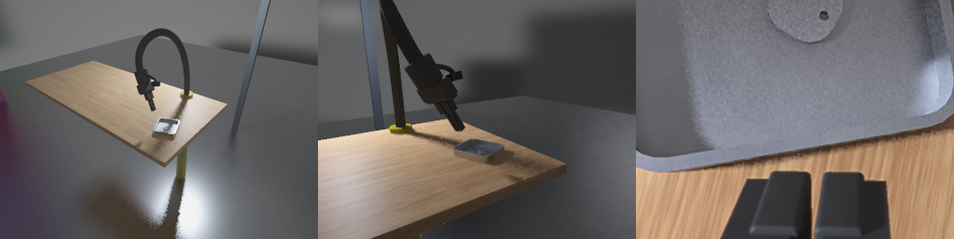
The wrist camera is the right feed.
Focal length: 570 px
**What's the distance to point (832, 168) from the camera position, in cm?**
22.6 cm

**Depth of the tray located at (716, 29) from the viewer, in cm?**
22.4 cm

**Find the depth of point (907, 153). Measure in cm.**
23.0 cm

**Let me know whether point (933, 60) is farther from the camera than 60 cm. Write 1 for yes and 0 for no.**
0

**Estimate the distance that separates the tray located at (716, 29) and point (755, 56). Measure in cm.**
1.8 cm

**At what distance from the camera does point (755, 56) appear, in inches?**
8.8 in

